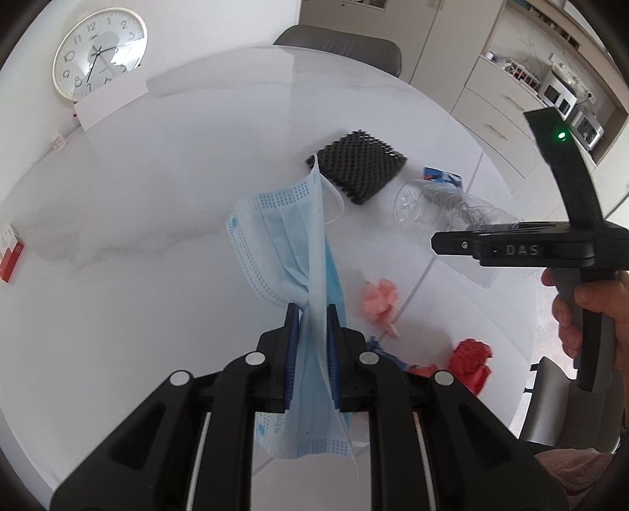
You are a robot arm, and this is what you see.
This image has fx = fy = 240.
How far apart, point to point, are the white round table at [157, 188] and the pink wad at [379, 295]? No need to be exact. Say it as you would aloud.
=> Thirty-one centimetres
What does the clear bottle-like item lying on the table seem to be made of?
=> Clear plastic
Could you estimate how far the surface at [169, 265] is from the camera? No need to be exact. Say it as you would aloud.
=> Twenty-three centimetres
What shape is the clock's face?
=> Round
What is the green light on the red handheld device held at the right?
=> The device is black, not red; the light looks like a small indicator light.
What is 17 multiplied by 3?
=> 51
